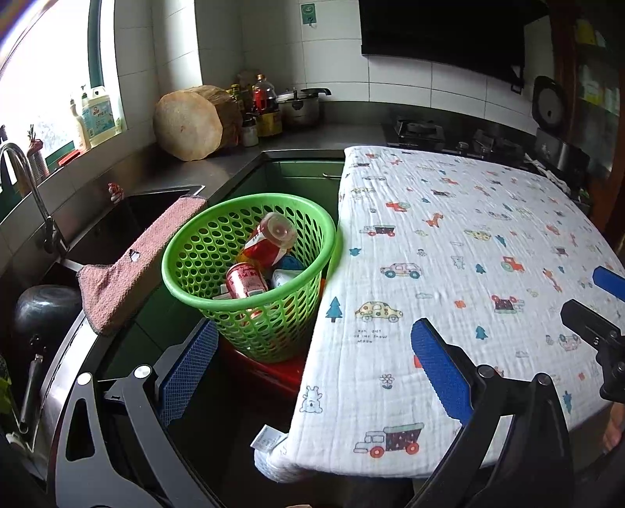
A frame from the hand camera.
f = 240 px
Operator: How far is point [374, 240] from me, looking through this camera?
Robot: 34.1 cm
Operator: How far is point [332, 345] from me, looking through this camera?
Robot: 22.3 cm
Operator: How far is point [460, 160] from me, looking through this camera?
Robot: 61.8 cm
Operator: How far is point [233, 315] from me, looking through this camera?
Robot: 28.7 cm
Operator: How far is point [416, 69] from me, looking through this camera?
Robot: 86.7 cm
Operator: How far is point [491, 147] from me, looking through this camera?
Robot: 75.6 cm
